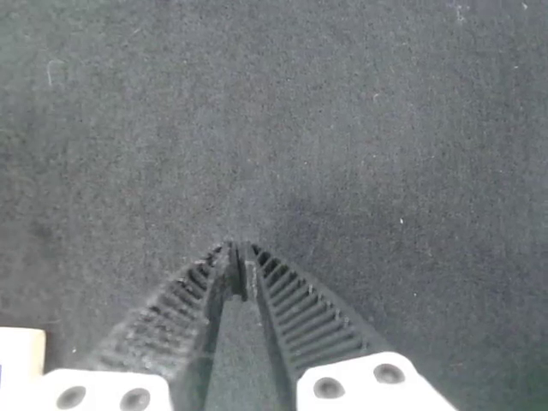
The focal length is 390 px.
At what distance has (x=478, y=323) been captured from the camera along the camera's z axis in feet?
0.48

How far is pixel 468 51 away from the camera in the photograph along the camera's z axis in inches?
6.14

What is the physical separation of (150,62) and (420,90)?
107 millimetres

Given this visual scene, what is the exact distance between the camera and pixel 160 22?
15.5cm

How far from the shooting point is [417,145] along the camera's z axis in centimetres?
15.3

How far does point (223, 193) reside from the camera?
149mm

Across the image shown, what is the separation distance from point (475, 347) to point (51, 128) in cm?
18.1

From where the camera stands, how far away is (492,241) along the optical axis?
0.15m

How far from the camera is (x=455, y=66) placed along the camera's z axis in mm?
155

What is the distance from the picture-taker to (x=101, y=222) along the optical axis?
14.8 centimetres

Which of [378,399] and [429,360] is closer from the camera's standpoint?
[378,399]

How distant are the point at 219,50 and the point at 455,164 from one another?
103mm

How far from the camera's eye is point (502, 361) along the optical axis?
147 millimetres

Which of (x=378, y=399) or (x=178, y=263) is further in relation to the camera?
(x=178, y=263)

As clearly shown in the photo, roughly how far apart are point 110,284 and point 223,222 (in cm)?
4.8

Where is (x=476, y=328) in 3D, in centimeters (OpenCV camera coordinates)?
(7.8, 4.9, 14.7)

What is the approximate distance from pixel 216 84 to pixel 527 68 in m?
0.12

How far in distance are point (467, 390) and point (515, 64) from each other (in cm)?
12.8

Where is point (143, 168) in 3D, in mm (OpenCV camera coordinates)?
(-48, -12, 150)

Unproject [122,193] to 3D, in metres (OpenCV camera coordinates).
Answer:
(-0.056, -0.002, 0.149)

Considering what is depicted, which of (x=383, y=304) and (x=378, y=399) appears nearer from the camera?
(x=378, y=399)
